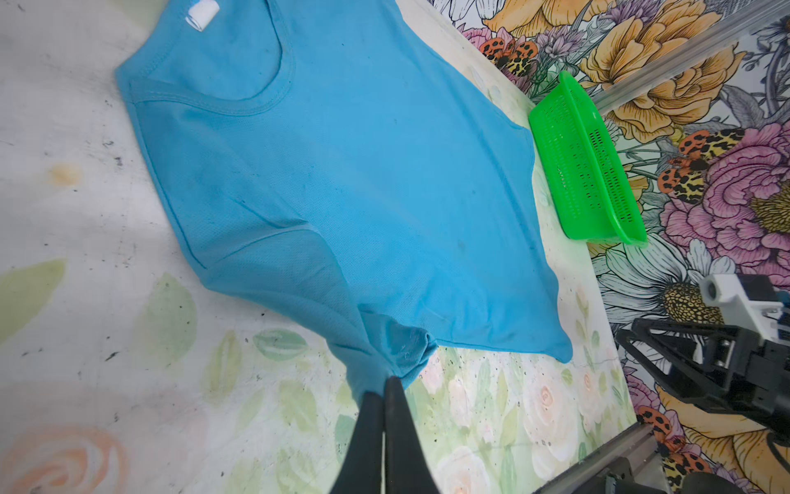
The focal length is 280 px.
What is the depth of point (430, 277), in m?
0.295
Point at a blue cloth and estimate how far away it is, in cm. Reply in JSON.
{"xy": [341, 170], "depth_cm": 26.4}
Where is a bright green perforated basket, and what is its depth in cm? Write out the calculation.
Location: (596, 206)
Edge pixels: (553, 89), (608, 241)
Size in the image = sqrt((608 - 553)^2 + (241 - 89)^2) = 162 px
True size ≈ 31.9 cm
Depth = focal length * true size / size in the image = 280 * 31.9 / 162 = 55.1 cm
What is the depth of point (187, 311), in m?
0.166
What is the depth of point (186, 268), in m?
0.171
